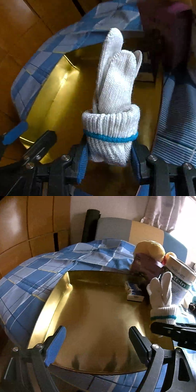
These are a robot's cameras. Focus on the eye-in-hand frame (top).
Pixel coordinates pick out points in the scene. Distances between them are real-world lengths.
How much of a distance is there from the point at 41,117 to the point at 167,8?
364 mm

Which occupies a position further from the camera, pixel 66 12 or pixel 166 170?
pixel 66 12

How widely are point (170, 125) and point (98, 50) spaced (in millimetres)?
242

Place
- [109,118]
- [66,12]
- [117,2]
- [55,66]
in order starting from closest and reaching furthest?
1. [109,118]
2. [55,66]
3. [117,2]
4. [66,12]

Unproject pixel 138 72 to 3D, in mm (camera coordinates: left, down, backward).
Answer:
(-72, -45, -202)

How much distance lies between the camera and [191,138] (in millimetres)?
122

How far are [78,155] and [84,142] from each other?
18 millimetres

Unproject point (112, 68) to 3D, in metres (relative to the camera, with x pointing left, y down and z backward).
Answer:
(-0.011, -0.023, -0.095)

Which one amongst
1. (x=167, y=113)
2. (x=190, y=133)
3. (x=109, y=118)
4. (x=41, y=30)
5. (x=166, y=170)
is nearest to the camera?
(x=166, y=170)

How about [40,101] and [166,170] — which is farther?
[40,101]

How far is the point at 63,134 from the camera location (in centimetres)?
24.7

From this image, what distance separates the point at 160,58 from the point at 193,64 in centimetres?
6.7

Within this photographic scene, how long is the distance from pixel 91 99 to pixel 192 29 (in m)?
0.235

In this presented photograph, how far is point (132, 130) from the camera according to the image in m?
0.090

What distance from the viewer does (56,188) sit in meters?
0.050

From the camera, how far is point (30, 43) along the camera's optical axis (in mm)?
788

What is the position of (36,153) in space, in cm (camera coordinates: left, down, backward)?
(6.7, 5.7, -10.7)

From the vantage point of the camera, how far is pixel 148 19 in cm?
18.7

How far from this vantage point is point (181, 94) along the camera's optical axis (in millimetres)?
171

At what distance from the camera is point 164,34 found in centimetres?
17.1

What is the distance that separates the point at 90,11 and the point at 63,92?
0.637m

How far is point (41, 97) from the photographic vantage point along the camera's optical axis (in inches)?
11.70
